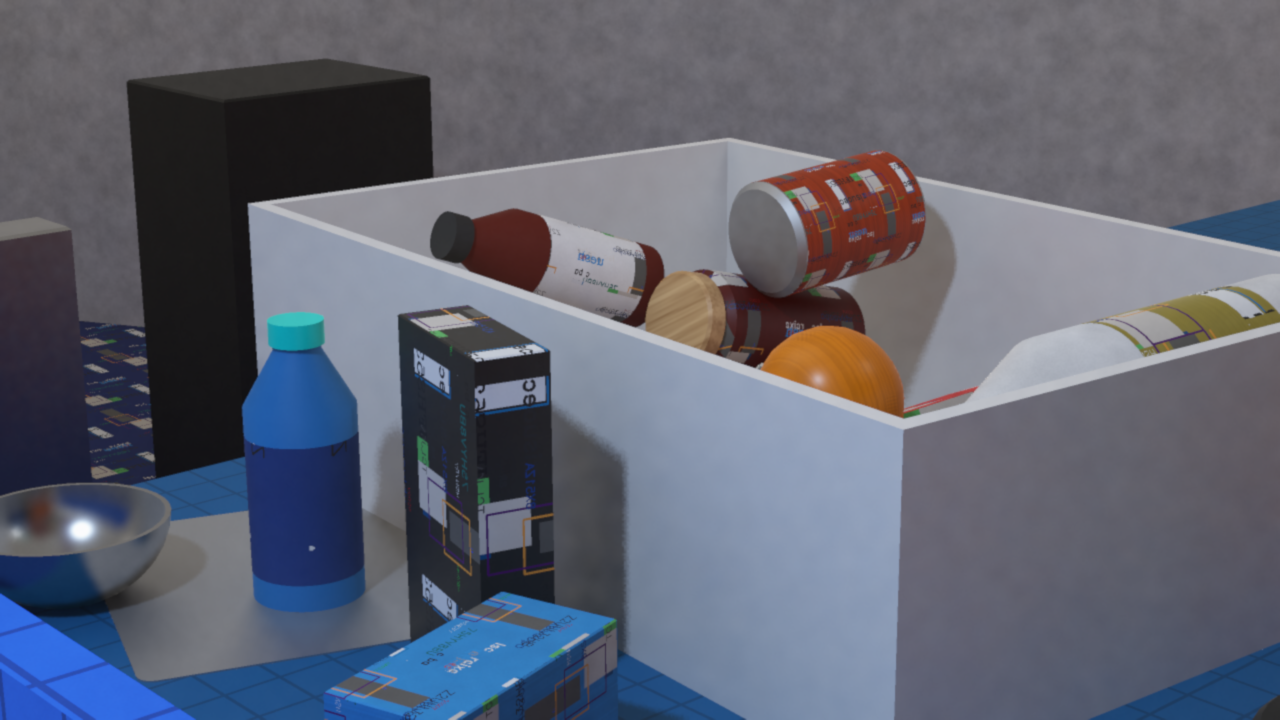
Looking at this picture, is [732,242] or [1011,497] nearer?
[1011,497]

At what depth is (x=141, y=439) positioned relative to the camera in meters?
4.156

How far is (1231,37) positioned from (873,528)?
132.09 inches

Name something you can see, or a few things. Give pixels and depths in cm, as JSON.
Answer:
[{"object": "can", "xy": [826, 222], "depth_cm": 124.9}]

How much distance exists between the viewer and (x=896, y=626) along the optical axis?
87.1cm

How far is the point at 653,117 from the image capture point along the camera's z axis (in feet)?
14.519

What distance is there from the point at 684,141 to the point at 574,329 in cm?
341.8

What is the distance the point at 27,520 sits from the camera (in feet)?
3.790

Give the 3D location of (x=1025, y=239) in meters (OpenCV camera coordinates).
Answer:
(0.246, -0.077, 1.301)

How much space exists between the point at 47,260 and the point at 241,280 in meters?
0.647

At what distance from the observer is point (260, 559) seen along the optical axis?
3.598 ft

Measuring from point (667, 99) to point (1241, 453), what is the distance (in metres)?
3.469

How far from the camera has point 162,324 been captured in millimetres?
3404

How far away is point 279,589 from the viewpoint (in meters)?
1.094

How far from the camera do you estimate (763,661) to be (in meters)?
0.951

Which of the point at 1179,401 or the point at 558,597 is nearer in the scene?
the point at 1179,401

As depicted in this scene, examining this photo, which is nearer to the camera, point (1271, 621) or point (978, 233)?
point (1271, 621)

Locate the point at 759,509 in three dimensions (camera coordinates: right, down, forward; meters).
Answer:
(0.055, 0.069, 0.934)
